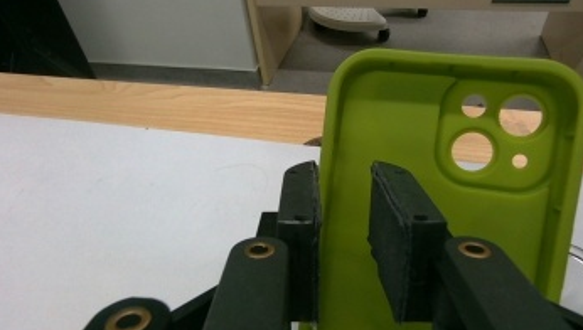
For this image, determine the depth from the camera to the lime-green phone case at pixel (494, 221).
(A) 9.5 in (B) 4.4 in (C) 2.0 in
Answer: B
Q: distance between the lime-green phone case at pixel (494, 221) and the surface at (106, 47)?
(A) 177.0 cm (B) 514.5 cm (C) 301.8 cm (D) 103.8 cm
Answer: A
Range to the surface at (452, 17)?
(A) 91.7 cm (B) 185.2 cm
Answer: B
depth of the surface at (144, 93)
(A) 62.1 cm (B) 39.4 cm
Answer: B
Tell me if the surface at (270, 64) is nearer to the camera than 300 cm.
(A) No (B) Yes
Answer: B
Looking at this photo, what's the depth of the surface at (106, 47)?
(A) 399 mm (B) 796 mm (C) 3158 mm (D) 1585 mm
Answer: D
